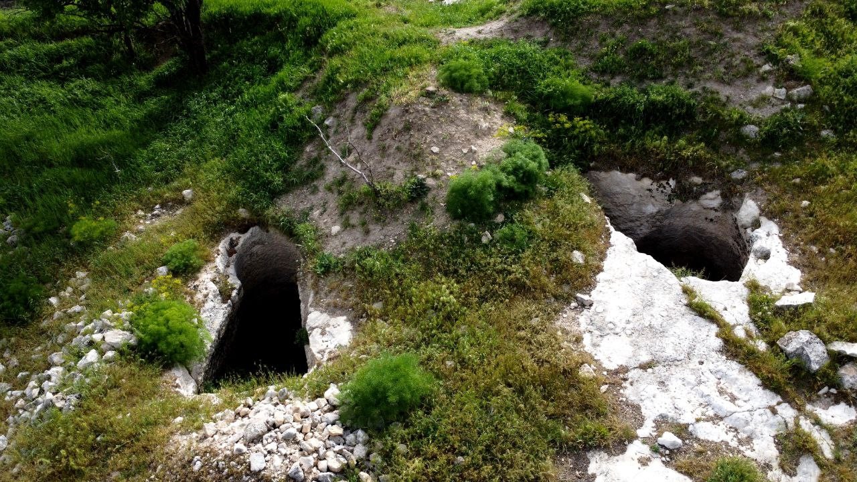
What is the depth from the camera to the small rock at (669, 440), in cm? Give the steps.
Edges: (662, 433), (681, 447)
Real size parallel to the image plane ≈ 26.5 cm
Size in the image = √((681 − 662)² + (447 − 433)²) = 24 px
Focal length ≈ 510 px
Depth = focal length × real size ÷ size in the image = 510 × 26.5 ÷ 24 = 563.1 cm
